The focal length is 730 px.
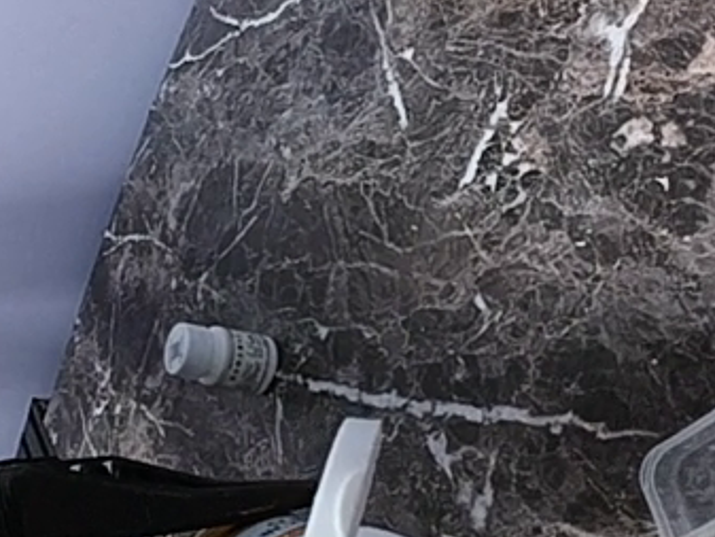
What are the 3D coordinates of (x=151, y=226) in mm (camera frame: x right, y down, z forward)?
(-157, -32, 541)

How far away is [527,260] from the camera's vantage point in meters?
0.25

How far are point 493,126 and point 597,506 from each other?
0.500 ft

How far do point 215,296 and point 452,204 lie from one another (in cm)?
18.8

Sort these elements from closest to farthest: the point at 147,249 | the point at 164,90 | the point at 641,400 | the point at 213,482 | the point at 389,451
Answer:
the point at 213,482, the point at 641,400, the point at 389,451, the point at 147,249, the point at 164,90

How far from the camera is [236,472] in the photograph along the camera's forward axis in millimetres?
356

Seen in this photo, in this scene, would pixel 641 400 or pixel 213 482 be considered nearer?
pixel 213 482

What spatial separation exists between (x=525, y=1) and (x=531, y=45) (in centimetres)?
2.5

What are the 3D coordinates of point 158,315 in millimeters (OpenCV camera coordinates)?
(-137, 32, 486)

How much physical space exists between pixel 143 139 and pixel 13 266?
17.4 centimetres

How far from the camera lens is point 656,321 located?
0.678 ft

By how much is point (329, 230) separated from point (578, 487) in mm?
185

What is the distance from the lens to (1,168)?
0.60 metres

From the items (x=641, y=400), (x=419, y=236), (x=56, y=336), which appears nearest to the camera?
(x=641, y=400)

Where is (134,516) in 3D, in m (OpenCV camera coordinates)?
(-0.054, 0.062, 0.167)

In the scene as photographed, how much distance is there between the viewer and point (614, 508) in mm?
199

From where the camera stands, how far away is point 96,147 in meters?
0.65

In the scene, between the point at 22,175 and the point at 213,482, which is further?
the point at 22,175

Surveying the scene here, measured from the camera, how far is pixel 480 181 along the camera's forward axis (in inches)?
11.15

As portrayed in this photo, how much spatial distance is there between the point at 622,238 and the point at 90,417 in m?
0.45

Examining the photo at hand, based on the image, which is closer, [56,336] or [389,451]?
[389,451]

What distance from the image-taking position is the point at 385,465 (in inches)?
10.99

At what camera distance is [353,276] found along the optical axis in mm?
328
